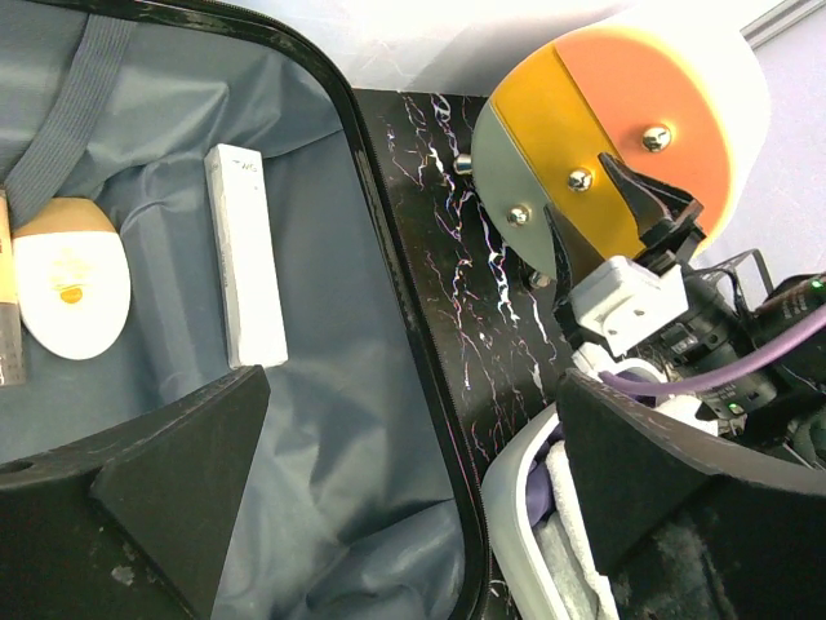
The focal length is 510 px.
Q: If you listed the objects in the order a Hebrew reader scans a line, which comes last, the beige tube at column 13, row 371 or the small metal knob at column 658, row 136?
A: The beige tube.
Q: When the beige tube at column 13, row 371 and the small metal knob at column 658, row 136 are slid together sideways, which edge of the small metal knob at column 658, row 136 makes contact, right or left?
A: Left.
